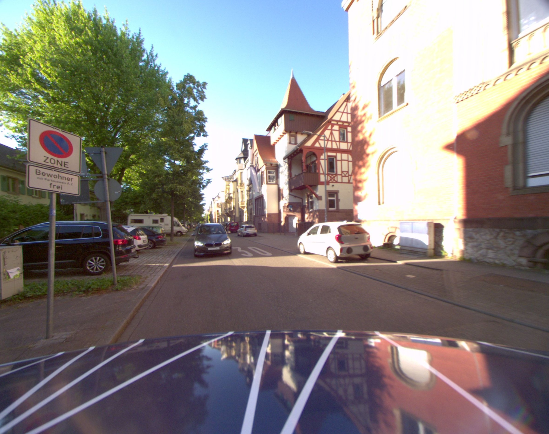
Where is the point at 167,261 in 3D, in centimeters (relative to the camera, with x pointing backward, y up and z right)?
(-955, -206, -496)

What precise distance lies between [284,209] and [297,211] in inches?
68.3

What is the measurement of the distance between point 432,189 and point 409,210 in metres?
1.17

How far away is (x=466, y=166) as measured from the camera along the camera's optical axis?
271 inches

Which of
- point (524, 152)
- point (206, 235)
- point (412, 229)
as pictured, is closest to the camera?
point (524, 152)

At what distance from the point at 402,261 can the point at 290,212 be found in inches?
714

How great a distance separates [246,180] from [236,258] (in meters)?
29.4

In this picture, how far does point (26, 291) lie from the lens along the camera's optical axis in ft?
15.7

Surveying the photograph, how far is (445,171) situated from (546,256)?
11.5 feet

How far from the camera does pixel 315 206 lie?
22.8 m

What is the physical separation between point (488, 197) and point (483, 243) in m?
1.34

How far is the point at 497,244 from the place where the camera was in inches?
240

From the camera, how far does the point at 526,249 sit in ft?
18.3

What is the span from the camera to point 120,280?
6053 millimetres

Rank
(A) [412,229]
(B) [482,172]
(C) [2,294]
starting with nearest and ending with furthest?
(C) [2,294]
(B) [482,172]
(A) [412,229]

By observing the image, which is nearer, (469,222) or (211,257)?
(469,222)

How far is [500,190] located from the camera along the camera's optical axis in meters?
6.11

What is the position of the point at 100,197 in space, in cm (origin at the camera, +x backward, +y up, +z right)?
(-502, 46, -423)

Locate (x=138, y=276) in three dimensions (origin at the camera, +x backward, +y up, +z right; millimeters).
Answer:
(-6667, -1944, -4454)

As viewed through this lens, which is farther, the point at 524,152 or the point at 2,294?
the point at 524,152

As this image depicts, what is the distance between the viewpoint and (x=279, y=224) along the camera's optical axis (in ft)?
76.1

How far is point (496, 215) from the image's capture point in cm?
617

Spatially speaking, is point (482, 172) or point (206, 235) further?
point (206, 235)
